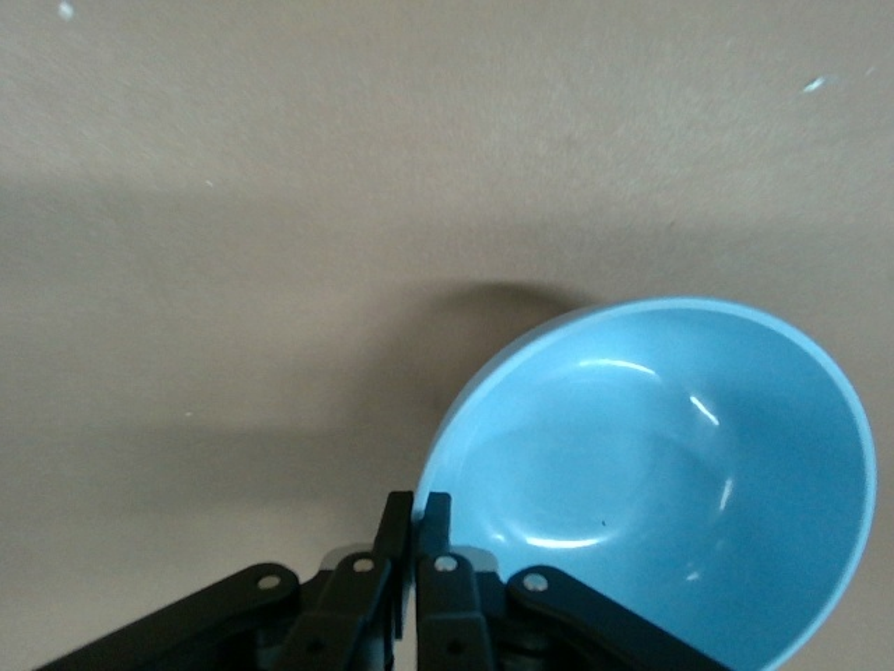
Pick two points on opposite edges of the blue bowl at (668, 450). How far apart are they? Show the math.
True span ≈ 12.1 cm
Opposite edges: (471, 381), (866, 537)
Span in the image = √((866 - 471)² + (537 - 381)²) = 425 px
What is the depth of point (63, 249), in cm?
16.8
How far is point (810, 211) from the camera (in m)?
0.199
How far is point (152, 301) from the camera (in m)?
0.176
